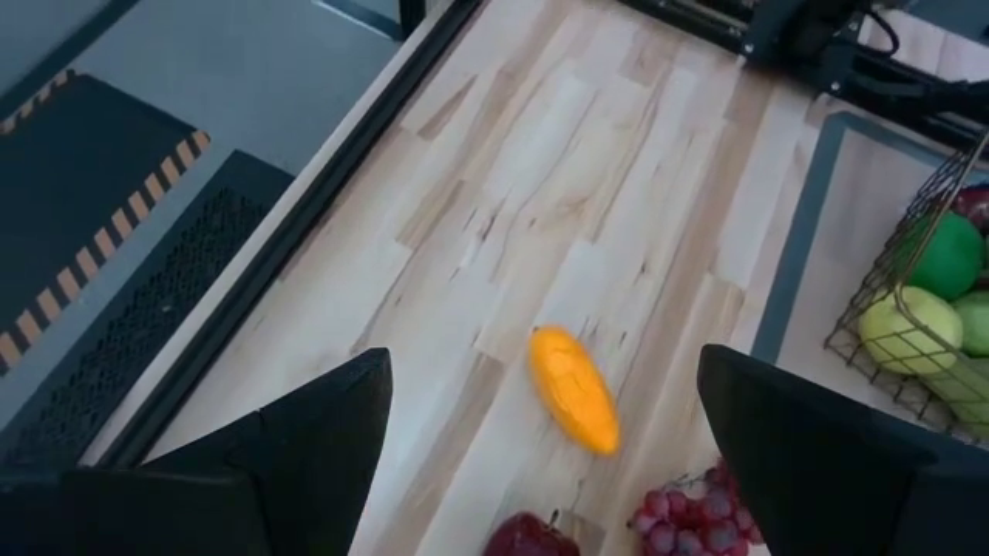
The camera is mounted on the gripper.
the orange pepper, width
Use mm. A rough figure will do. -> 52 millimetres
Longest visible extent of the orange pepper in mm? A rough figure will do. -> 114 millimetres
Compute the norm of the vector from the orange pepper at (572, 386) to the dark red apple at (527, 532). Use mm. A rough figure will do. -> 112 millimetres
